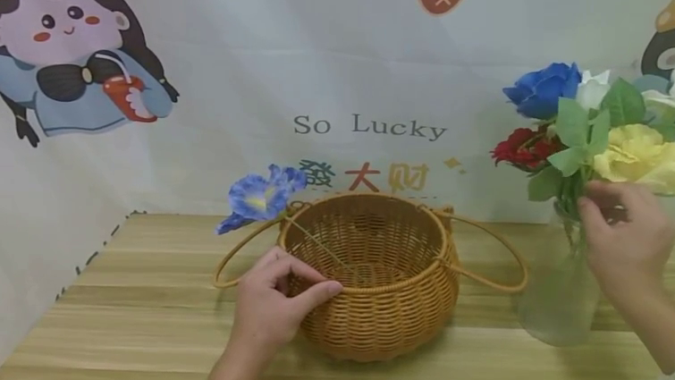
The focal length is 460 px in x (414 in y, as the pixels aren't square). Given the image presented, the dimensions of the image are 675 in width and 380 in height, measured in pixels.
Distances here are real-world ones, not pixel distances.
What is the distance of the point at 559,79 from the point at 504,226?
264mm

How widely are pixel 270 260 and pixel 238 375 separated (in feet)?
0.393

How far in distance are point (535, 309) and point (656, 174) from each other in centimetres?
24.1

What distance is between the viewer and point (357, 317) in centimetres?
48.4

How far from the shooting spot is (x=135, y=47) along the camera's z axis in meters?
0.615

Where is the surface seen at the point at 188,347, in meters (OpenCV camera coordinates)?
(-0.184, 0.216, 0.597)

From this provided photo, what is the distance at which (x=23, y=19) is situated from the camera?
54.5cm

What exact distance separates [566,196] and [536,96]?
0.129 m

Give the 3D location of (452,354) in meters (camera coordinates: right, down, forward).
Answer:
(0.137, 0.217, 0.561)

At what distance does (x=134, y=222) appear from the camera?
817 millimetres

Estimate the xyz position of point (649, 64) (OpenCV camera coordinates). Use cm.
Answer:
(36.9, -16.5, 52.1)

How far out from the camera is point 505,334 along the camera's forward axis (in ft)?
1.926

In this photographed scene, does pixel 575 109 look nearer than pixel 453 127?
Yes

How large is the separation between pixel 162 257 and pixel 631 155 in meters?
0.653

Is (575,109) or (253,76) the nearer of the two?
(575,109)

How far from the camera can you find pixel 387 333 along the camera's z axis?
49.4 cm

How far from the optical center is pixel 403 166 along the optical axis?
2.279 ft

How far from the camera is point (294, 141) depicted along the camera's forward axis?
673 mm

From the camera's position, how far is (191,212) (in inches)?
32.66

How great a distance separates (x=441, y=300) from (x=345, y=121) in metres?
0.291
